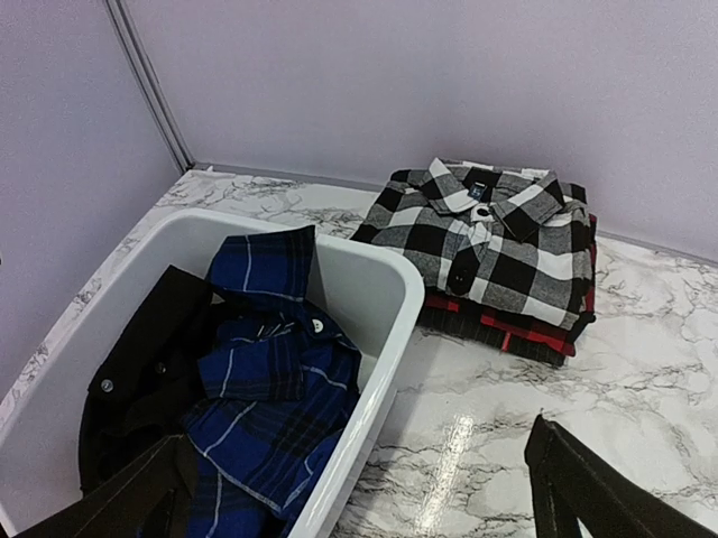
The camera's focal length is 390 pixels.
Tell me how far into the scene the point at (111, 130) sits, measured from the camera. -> Roughly 24.5 in.
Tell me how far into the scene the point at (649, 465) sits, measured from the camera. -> Roughly 10.6 in.
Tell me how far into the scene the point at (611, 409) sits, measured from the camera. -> Roughly 12.5 in.
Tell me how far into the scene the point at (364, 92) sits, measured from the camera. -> Roughly 19.9 in.
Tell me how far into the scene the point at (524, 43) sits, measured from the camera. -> Roughly 14.1 in.
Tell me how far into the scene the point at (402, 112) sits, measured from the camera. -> Roughly 19.9 in.
